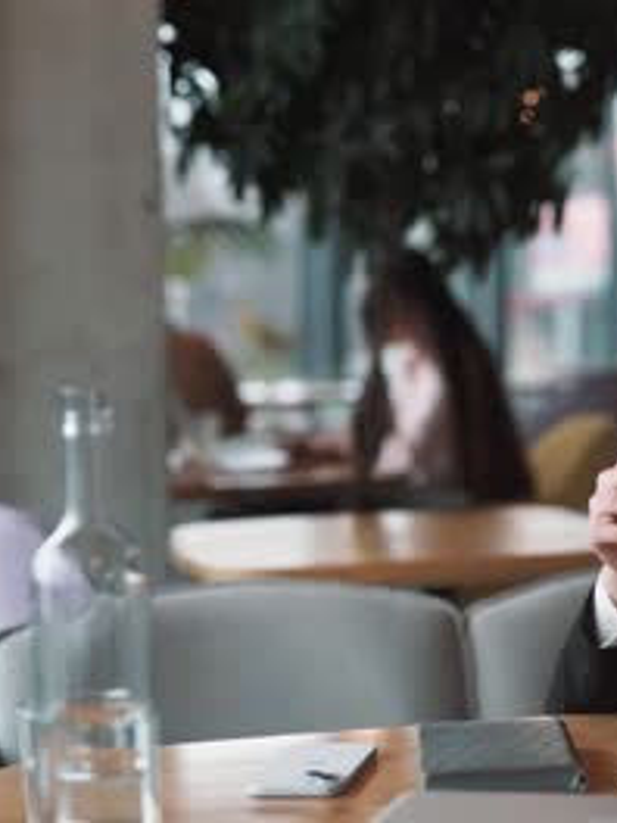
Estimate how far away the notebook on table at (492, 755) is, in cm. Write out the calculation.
Edges: (419, 754), (578, 754)
Real span ≈ 14.2 cm
Span in the image = 578 - 419 = 159 px
Focal length ≈ 2000 px
Depth = focal length * real span / span in the image = 2000 * 14.2 / 159 = 178.6 cm
